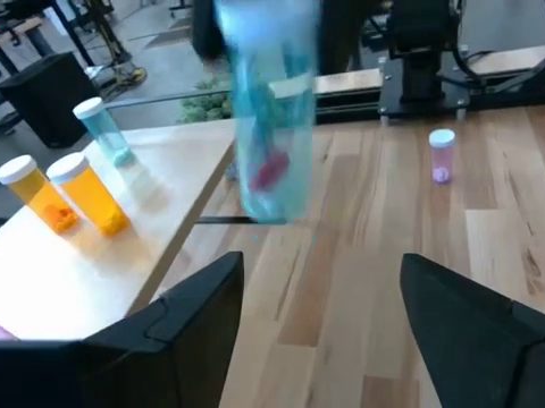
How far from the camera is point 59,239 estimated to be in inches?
11.97

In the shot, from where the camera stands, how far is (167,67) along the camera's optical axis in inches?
156.69

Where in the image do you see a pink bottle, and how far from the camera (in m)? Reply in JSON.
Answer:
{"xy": [442, 156], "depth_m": 0.404}

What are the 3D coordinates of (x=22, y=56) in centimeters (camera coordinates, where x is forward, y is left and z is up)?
(362.9, 236.6, 140.5)

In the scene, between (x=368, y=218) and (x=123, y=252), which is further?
(x=368, y=218)

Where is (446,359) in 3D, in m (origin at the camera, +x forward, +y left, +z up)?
(0.080, -0.039, -0.035)

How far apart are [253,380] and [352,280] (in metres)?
0.13

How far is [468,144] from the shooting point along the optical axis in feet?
1.50

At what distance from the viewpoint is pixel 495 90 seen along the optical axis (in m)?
0.49

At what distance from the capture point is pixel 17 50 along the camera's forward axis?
359.8 cm

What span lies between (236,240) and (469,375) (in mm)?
396

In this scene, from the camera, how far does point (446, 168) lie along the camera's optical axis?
41.6 centimetres

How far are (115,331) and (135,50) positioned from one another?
547.3 centimetres

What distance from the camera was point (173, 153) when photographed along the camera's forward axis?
0.35m

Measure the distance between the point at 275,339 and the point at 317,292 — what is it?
2.41 inches

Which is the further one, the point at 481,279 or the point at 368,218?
the point at 368,218

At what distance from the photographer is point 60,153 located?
3071 millimetres

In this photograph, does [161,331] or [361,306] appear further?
[361,306]
